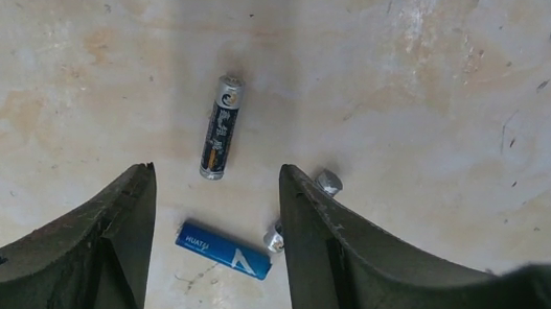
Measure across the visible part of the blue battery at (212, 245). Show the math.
Actual size: about 4.3 cm
Edges: (179, 231), (268, 269)
Size in pixels = sqrt((268 - 179)^2 + (269 - 231)^2) = 97 px
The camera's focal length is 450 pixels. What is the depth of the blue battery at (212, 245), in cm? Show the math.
Depth = focal length * actual size / size in pixels = 450 * 4.3 / 97 = 19.9 cm
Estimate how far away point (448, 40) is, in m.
0.154
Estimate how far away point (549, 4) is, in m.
0.145
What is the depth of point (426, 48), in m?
0.156
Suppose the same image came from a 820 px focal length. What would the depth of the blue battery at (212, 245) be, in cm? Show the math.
Depth = focal length * actual size / size in pixels = 820 * 4.3 / 97 = 36.4 cm
